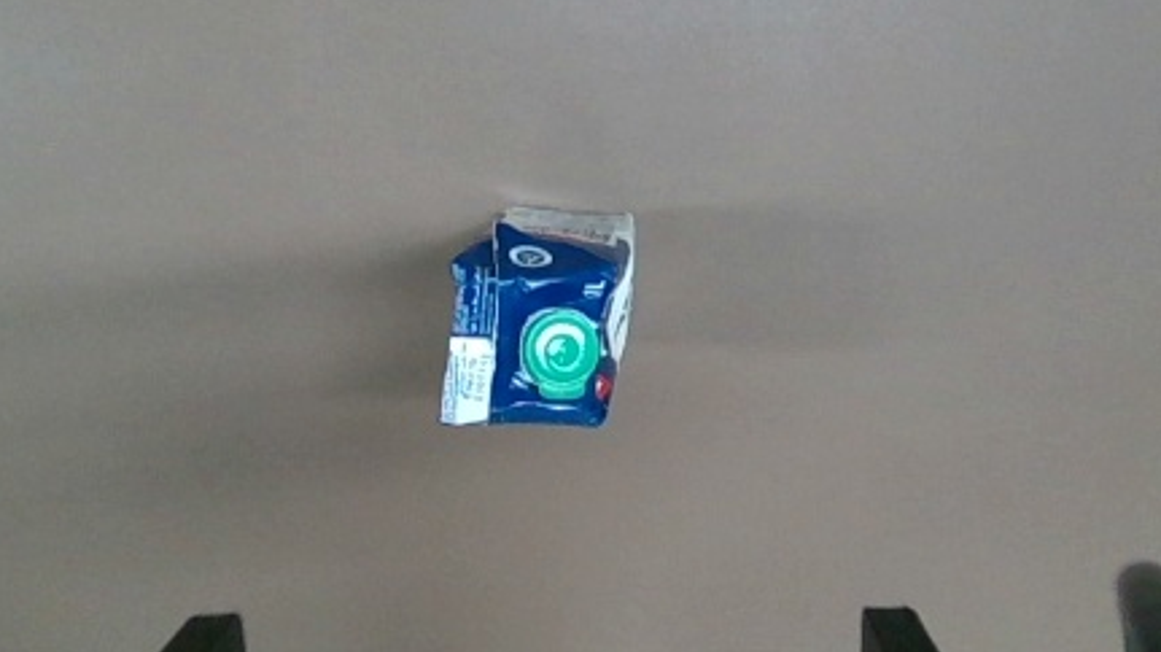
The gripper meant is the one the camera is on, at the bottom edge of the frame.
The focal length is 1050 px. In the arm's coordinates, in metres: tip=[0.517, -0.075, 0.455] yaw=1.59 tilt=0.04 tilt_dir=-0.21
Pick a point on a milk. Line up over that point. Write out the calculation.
Milk: at (540, 324)
Spot straight below the gripper: (596, 290)
Offset right in the picture ≈ -0.022 m
Offset up in the picture ≈ -0.012 m
Picture right, in the arm's axes = (cos(yaw), sin(yaw)) = (cos(1.59), sin(1.59)) = (-0.019, 1.000)
Picture up, in the arm's axes = (-sin(yaw), cos(yaw)) = (-1.000, -0.019)
Move = offset right × picture right + offset up × picture up = -0.022 × (-0.019, 1.000) + (-0.012) × (-1.000, -0.019) = (0.012, -0.022) m
Goal = tip + move = (0.517, -0.075) + (0.012, -0.022) = (0.529, -0.097) m
Distance to move = √(0.012² + (-0.022)²) = 0.025 m
Lined up already (within 0.02 m)? 0.025 ≥ 0.02, so no
